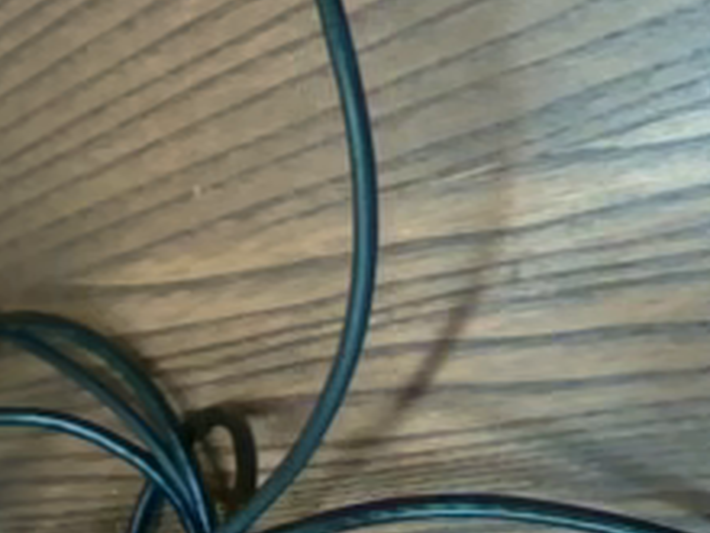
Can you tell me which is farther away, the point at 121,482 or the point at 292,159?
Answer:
The point at 121,482 is deeper.
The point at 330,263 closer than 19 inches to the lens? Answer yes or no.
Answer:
yes
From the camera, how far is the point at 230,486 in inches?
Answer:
Looks like 10.0 inches.
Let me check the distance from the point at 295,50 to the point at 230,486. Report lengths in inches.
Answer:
Approximately 4.1 inches.
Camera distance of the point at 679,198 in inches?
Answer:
Close to 7.7 inches.
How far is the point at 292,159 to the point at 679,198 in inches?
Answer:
Looks like 3.4 inches.
